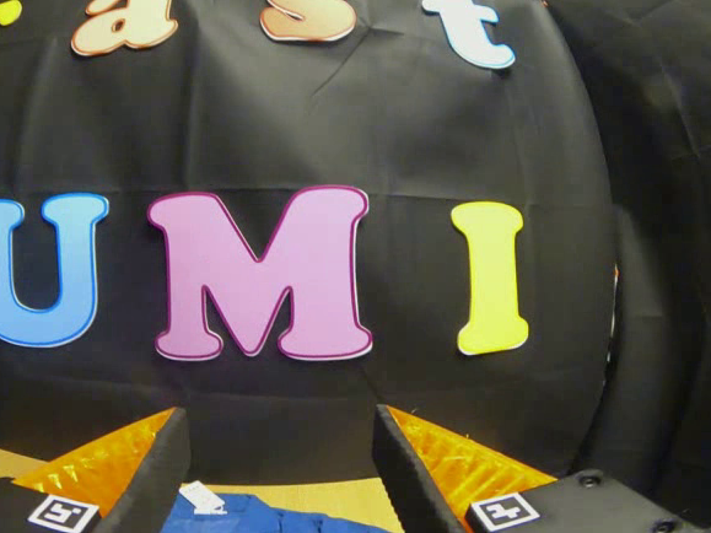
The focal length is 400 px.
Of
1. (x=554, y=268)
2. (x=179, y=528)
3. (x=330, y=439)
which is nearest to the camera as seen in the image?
(x=179, y=528)

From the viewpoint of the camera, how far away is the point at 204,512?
52.3 centimetres

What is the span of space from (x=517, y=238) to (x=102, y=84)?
859 mm

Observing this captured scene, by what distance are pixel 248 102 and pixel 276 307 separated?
402mm

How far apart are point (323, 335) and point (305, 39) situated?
2.052 ft

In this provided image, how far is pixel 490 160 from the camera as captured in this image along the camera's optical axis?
718 mm

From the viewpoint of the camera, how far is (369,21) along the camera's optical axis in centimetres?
67.6

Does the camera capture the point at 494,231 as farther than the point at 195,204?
Yes

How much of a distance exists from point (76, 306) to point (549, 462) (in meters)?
1.099

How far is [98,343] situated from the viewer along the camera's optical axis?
1.815ft

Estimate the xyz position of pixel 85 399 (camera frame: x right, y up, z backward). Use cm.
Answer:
(-46.8, -28.9, -54.9)

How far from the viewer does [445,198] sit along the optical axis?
0.690 metres

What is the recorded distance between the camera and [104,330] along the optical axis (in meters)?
0.556

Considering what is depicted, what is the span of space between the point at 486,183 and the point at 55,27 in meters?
0.973

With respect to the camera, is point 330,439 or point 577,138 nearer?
point 330,439

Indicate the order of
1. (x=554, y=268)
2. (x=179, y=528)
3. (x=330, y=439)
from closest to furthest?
(x=179, y=528)
(x=330, y=439)
(x=554, y=268)

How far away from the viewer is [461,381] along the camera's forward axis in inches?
27.44

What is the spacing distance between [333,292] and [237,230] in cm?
19.3

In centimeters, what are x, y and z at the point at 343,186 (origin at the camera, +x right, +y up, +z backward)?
(-1.8, 15.2, -64.6)

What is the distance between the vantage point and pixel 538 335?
0.736 m

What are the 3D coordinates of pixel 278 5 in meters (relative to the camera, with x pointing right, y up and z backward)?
(-0.126, 0.606, -0.630)

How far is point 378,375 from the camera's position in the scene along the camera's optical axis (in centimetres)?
65.9

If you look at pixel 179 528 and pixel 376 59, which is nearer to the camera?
pixel 179 528
